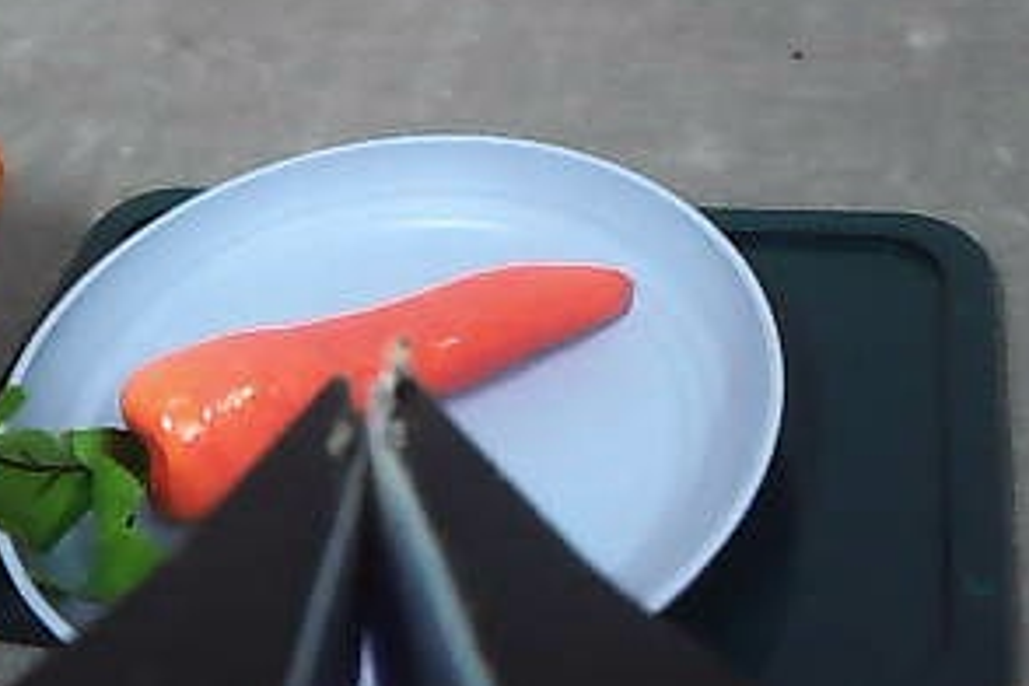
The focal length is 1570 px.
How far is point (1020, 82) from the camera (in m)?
0.484
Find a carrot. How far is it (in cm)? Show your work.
Pixel: (211, 407)
Edges: (147, 451), (543, 266)
Span in pixels = √((543 − 147)² + (451 − 266)²) = 437 px
Real span ≈ 11.5 cm
Distance from the camera = focal length × real span ÷ span in pixels = 1570 × 11.5 ÷ 437 = 41.3 cm
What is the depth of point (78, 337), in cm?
42.9
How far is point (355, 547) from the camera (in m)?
0.109
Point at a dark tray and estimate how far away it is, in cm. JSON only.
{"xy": [855, 593], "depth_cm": 35.1}
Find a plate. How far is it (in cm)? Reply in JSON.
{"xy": [631, 432], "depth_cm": 39.3}
